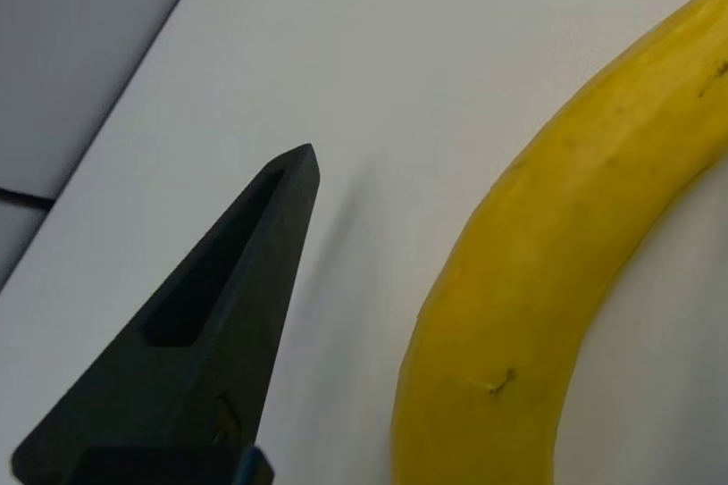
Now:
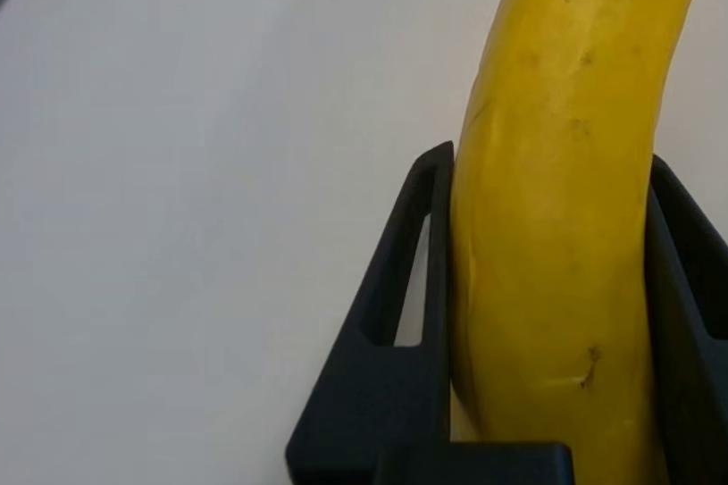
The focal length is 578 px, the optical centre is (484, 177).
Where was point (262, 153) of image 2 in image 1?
[352, 176]
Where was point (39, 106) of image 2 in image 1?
[160, 134]
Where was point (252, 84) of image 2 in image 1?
[342, 113]
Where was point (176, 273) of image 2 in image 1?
hidden
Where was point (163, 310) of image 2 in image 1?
hidden
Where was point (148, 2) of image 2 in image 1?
[250, 39]
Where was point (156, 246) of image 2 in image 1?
hidden
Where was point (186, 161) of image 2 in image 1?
hidden
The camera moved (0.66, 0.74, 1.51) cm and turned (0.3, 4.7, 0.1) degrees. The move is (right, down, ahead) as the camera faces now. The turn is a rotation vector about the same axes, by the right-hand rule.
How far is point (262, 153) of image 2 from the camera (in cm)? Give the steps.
Match in image 1: (352, 176)
Lens distortion: small
With the camera's turn undone = (352, 176) rotated by (-0.3, -4.7, -0.1) degrees = (301, 179)
Parallax in x = 301 − 262 = 39 px
Pixels from centre = 301 − 484 = -183 px
Depth = (focal length × move right − pixels from centre × move ahead) / parallax = (578 × 0.66 − (-183) × 1.51) / 39 = (381.48 − (-276.33)) / 39 = 657.81 / 39 = 16.9 cm
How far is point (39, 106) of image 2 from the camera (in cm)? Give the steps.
Match in image 1: (160, 134)
Lens distortion: small
With the camera's turn undone = (160, 134) rotated by (-0.3, -4.7, -0.1) degrees = (95, 136)
Parallax in x = 95 − 39 = 56 px
Pixels from centre = 95 − 484 = -389 px
Depth = (focal length × move right − pixels from centre × move ahead) / parallax = (578 × 0.66 − (-389) × 1.51) / 56 = (381.48 − (-587.39)) / 56 = 968.87 / 56 = 17.3 cm
